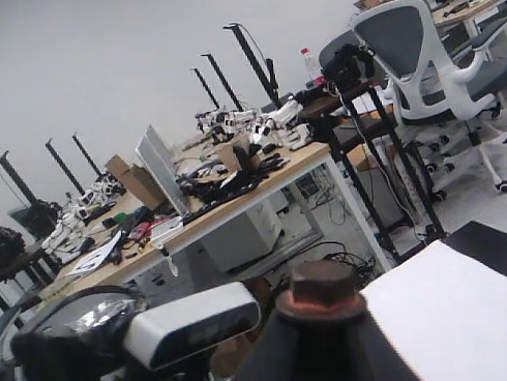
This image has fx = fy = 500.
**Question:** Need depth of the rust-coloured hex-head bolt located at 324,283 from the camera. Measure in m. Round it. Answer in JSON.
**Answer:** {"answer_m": 0.10}

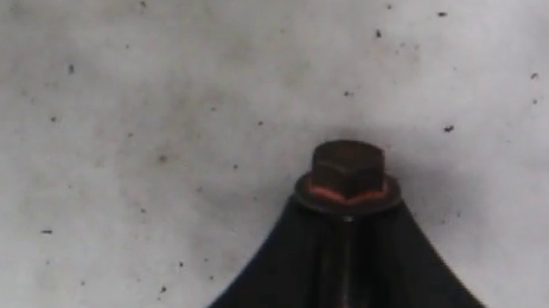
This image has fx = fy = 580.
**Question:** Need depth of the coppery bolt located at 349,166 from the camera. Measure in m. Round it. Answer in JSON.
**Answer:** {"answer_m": 0.11}

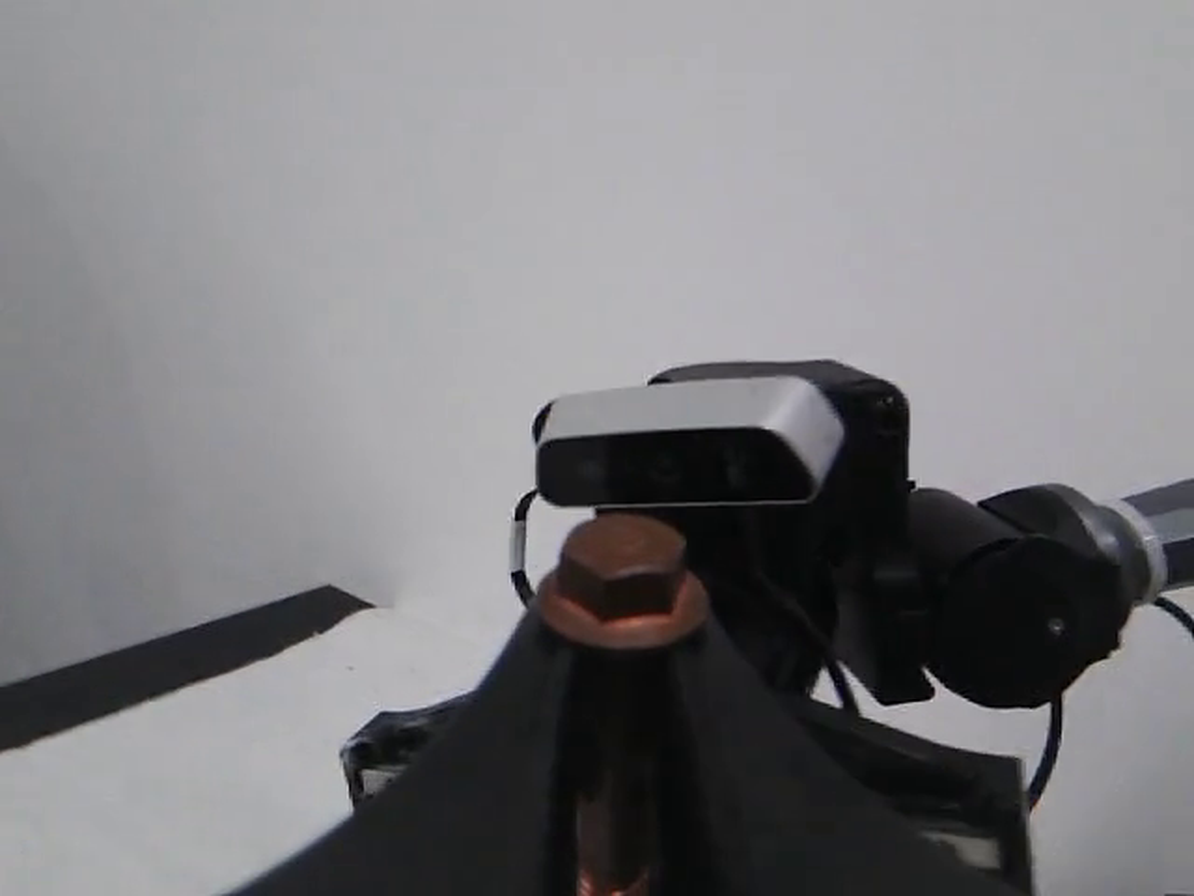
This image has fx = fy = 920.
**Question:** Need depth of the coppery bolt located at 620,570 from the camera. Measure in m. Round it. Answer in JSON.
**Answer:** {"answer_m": 0.09}

